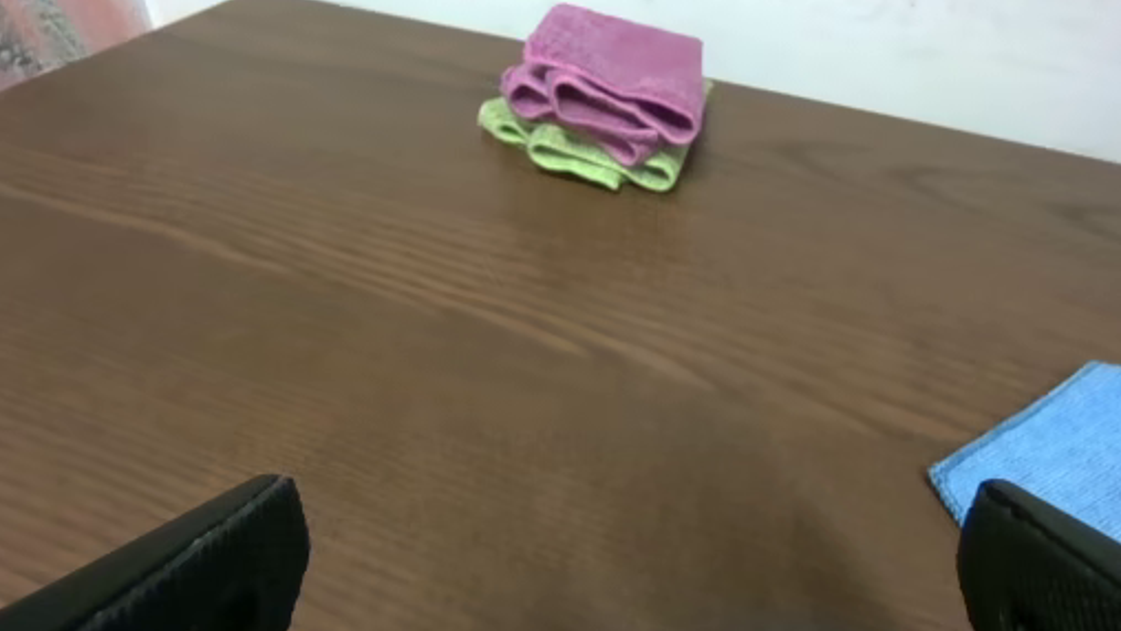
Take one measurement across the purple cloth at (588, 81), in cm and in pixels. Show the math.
Actual span ≈ 10.7 cm
Edges: (522, 64), (699, 112)
Apparent span = √((699 − 522)² + (112 − 64)²) = 183 px
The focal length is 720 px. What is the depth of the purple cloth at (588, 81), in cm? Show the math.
Depth = focal length × actual span / apparent span = 720 × 10.7 / 183 = 42.1 cm
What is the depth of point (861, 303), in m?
0.390
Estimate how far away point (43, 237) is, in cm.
37.0
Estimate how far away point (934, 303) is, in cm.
39.6
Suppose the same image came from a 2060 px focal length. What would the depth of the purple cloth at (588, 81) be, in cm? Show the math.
Depth = focal length × actual span / apparent span = 2060 × 10.7 / 183 = 120.4 cm
